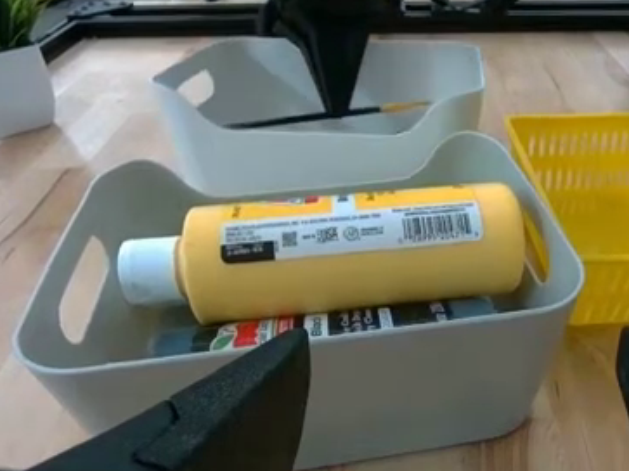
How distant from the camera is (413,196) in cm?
23.0

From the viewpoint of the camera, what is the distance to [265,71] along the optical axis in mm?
444

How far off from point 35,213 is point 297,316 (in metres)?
0.262

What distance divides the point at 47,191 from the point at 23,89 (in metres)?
0.117

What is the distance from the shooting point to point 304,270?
0.224 meters

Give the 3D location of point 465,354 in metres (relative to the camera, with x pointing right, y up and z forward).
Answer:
(0.052, -0.041, 0.188)

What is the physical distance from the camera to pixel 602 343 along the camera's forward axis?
263mm

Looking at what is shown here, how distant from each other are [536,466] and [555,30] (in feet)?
1.966

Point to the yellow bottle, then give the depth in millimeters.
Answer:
(361, 248), 220 millimeters

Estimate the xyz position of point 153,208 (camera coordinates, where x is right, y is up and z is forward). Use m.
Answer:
(-0.079, 0.013, 0.301)

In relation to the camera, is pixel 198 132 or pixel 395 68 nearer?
pixel 198 132

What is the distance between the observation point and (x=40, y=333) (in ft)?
0.683

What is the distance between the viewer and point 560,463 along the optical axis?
0.217 metres

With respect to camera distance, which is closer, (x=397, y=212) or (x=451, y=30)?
(x=397, y=212)

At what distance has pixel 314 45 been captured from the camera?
0.383 metres

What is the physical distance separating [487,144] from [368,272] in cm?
10.4

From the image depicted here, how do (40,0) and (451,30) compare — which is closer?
(40,0)

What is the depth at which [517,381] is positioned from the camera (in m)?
0.202
